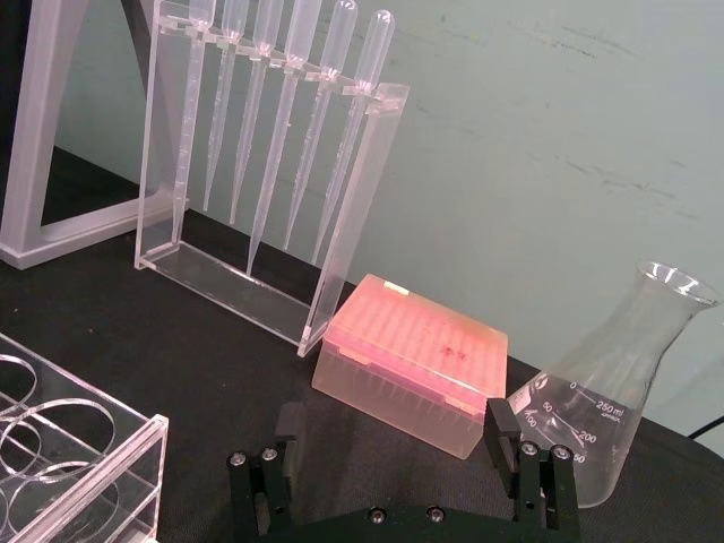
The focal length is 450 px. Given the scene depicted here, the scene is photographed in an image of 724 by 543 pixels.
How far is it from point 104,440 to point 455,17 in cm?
60.0

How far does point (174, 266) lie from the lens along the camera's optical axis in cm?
36.3

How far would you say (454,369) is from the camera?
282 millimetres

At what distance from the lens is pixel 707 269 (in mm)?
613

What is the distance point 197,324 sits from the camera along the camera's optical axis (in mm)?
321

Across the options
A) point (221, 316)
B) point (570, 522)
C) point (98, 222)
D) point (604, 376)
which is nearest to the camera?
point (570, 522)

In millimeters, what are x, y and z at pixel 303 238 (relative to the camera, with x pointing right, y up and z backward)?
(-101, 60, -781)

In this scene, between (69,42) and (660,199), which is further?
(660,199)

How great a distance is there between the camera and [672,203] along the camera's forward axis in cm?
58.7

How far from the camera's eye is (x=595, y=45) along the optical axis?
0.533m

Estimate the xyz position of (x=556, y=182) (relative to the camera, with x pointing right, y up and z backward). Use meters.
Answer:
(0.268, 0.123, -0.611)

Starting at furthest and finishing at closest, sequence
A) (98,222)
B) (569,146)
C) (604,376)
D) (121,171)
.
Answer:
(121,171), (569,146), (98,222), (604,376)

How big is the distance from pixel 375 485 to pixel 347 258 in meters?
0.148

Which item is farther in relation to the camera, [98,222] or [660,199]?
[660,199]

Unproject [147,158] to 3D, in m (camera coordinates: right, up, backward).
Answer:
(-0.148, 0.078, -0.305)

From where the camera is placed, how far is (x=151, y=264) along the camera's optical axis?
1.166 ft

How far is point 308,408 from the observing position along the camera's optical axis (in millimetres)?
287

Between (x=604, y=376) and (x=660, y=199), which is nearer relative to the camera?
(x=604, y=376)

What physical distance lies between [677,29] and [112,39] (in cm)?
83.9

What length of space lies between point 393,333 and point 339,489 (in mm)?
99

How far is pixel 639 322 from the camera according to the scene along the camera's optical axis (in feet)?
0.832

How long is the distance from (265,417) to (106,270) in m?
0.179

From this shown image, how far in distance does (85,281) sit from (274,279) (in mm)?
146
